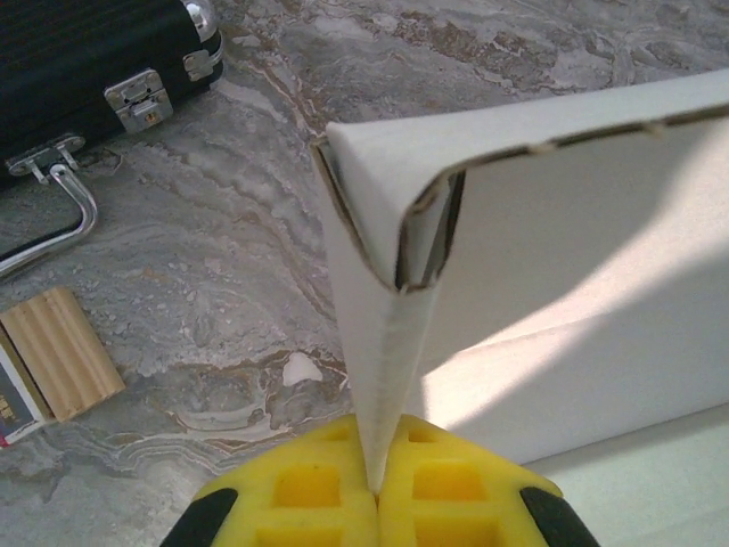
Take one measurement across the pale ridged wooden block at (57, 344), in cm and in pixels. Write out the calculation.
True span ≈ 6.0 cm
Opposite edges: (31, 298), (92, 405)
Apparent span = √((92 − 31)² + (405 − 298)²) = 123 px
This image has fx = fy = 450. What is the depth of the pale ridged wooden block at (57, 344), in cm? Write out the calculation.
Depth = focal length × true span / apparent span = 450 × 6.0 / 123 = 22.0 cm
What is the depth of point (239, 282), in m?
0.25
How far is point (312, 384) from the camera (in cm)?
24.9
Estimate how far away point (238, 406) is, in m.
0.24
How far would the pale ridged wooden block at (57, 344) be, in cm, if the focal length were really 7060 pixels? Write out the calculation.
Depth = focal length × true span / apparent span = 7060 × 6.0 / 123 = 344.4 cm
